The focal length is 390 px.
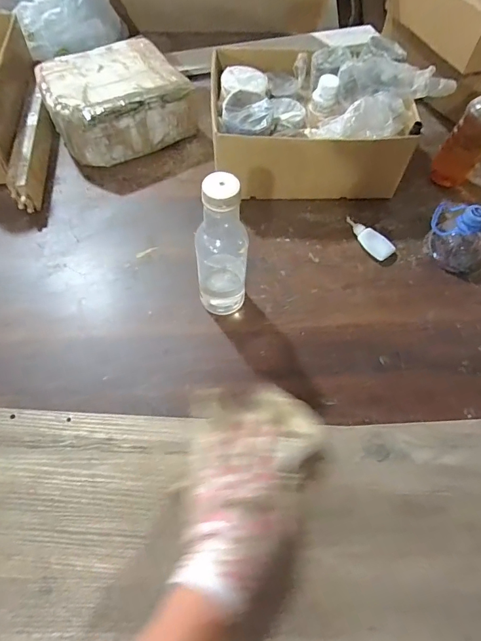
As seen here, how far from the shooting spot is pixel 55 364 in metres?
0.50

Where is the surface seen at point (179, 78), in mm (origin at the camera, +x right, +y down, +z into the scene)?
(-103, -411, 657)

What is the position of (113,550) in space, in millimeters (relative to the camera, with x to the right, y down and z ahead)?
(-121, 218, 367)

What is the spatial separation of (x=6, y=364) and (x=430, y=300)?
598 mm

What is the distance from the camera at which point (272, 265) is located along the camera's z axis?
1.968 ft

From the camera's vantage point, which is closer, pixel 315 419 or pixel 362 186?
pixel 315 419

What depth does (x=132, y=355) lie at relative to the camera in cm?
51.5

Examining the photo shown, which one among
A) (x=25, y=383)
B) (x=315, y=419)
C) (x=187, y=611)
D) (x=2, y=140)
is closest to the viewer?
(x=187, y=611)

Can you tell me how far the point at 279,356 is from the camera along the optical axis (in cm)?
52.0

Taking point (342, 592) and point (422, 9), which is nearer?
point (342, 592)

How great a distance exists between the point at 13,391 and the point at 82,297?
0.501 ft

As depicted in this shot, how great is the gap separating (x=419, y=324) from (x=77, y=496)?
1.583 ft

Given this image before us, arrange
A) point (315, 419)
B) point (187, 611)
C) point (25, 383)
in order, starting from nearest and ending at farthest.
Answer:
point (187, 611) < point (315, 419) < point (25, 383)

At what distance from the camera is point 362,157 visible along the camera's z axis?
0.61 metres

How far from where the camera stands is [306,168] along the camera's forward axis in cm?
60.8

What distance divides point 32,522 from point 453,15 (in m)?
0.92

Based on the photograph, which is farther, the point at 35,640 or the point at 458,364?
the point at 458,364

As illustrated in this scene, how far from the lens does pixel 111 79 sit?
24.97 inches

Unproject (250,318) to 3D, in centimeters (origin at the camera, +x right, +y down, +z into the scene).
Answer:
(1.3, -0.2, 54.8)

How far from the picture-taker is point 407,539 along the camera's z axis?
38.9cm

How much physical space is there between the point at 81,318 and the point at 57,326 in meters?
0.03

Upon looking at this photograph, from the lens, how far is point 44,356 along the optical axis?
1.662 feet

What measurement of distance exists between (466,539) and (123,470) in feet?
1.17
